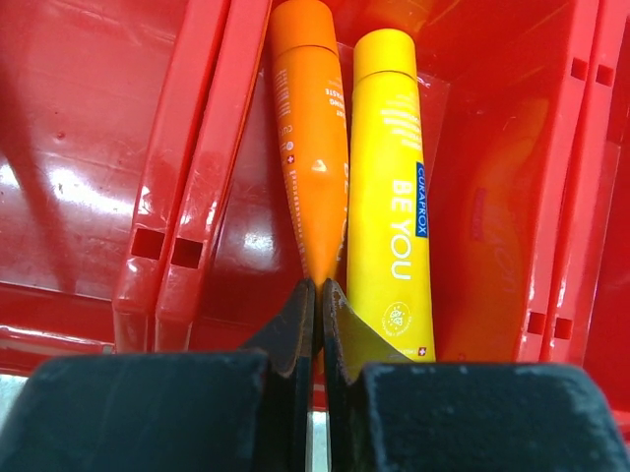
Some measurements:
- For my depth test, please say which of the surface at (139, 239) and the surface at (293, 35) is the farther object.
- The surface at (293, 35)
- For my depth test, please say which of the surface at (196, 243) and the surface at (270, 115) is the farther object.
- The surface at (270, 115)
- For my depth test, please say which of the surface at (544, 115) and the surface at (414, 334) is the farther object.
- The surface at (414, 334)
- Could you estimate how far the surface at (508, 169) is from the camera (cm)?
- 14.7 centimeters
- What is the distance between the surface at (270, 115) and the surface at (508, 169), measured point to point (cm)?
- 10.5 centimeters
- Say how far the surface at (139, 239) is from the surface at (293, 35). Answer in cm.
- 10.8 centimeters
